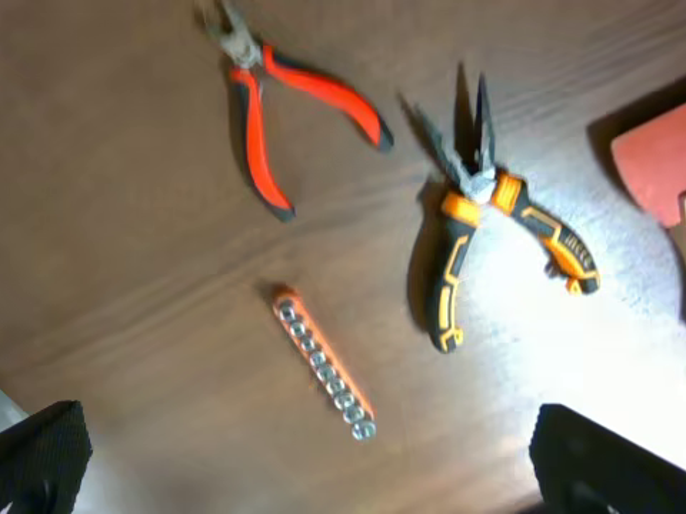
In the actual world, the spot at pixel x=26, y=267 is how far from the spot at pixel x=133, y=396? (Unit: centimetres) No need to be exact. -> 11 centimetres
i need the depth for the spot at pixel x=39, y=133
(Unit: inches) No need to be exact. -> 9 inches
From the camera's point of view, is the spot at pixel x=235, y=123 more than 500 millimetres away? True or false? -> false
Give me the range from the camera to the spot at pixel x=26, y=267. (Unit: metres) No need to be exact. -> 0.26 metres
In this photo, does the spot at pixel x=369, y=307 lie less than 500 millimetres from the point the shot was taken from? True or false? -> true
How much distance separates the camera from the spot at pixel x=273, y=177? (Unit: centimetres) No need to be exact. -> 26 centimetres
